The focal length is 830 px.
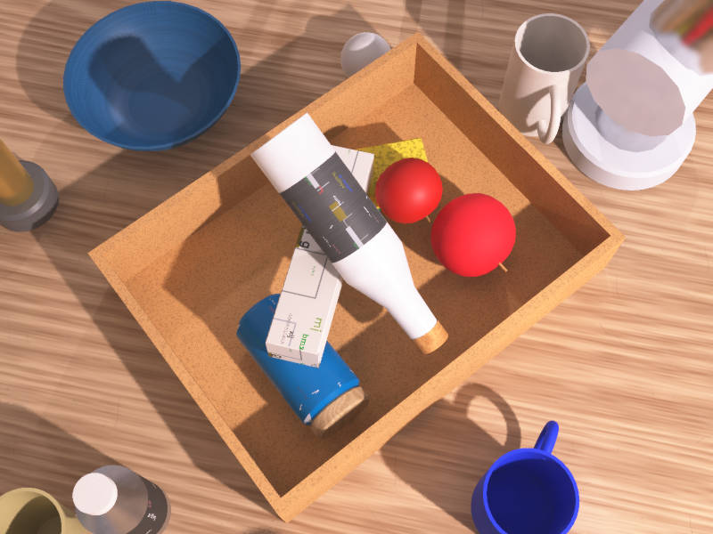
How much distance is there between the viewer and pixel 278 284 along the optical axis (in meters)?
0.838

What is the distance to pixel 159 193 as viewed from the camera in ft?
2.896

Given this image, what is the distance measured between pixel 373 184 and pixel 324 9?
0.263 m

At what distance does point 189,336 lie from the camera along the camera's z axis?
81.9cm

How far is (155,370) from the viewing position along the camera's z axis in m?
0.810

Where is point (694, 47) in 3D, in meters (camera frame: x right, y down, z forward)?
(0.277, -0.180, 0.683)

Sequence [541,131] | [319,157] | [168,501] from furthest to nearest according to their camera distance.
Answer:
[541,131] → [168,501] → [319,157]

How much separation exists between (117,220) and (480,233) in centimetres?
37.9

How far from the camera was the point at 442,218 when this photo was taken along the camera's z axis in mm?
789

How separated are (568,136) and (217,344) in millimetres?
420

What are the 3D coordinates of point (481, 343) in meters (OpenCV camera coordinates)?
(0.111, 0.067, 0.737)

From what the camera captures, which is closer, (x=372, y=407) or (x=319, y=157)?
(x=319, y=157)

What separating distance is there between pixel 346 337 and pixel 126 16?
0.429m

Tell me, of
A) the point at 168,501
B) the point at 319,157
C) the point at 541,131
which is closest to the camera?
the point at 319,157

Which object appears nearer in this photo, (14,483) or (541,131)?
(14,483)

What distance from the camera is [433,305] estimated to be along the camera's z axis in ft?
2.712

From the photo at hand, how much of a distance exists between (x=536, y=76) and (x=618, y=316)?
249 mm

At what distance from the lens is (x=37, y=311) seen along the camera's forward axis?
83.5 centimetres

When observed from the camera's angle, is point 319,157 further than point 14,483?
No

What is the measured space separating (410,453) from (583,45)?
431 millimetres

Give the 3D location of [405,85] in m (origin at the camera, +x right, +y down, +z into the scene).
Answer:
(0.053, -0.200, 0.918)

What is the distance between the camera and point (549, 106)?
84.8cm

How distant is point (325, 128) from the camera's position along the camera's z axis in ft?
2.866
